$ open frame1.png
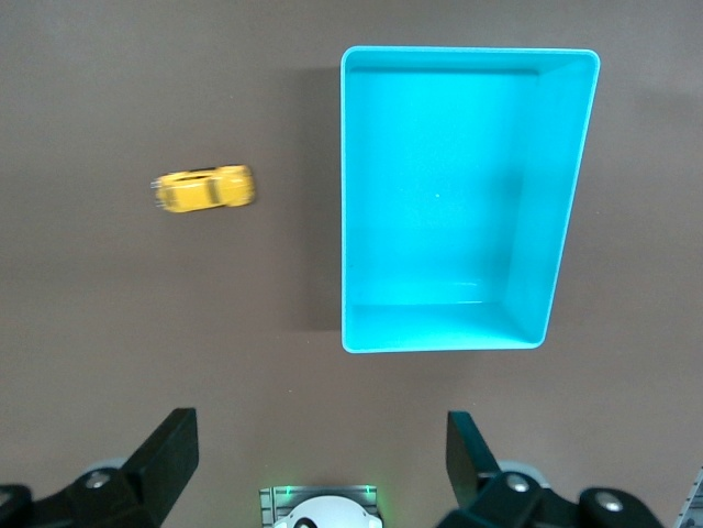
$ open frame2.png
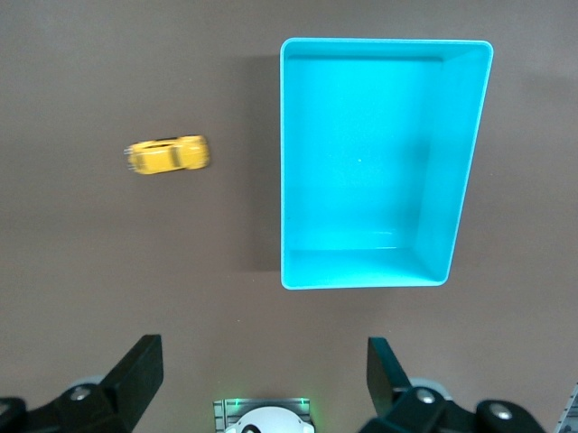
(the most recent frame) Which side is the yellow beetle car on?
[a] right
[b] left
[b]
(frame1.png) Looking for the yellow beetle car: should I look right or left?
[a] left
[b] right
[a]
